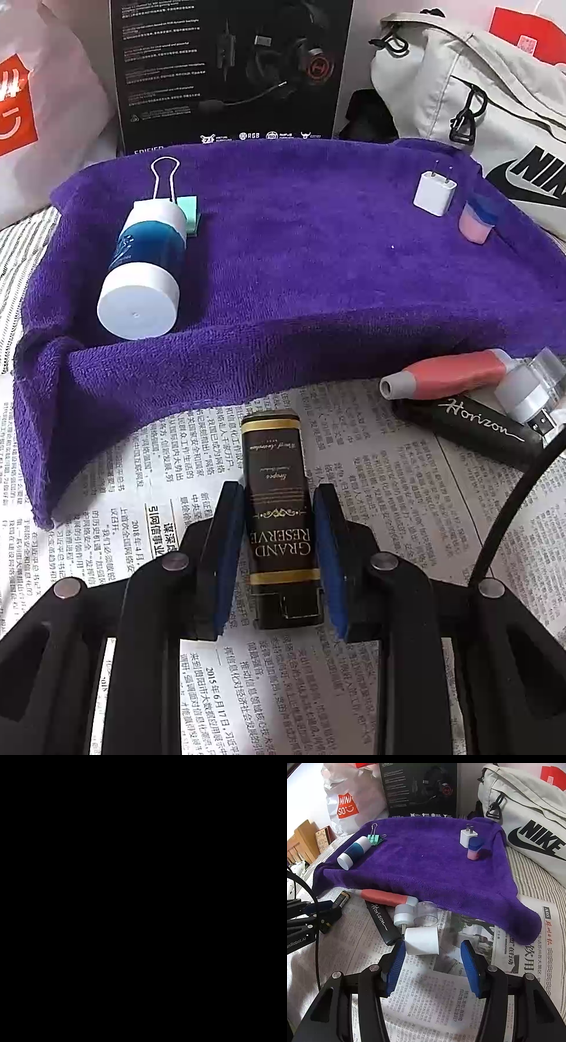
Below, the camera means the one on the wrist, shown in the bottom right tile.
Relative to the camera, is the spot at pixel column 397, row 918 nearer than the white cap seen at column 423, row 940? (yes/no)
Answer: No
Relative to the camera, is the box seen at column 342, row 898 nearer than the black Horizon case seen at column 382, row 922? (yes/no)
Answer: No
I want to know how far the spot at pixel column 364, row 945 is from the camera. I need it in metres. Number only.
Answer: 0.143
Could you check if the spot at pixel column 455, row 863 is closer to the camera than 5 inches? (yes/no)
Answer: No
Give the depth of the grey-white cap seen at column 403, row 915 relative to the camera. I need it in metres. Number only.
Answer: 0.138
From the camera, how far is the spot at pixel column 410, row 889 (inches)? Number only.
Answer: 5.9
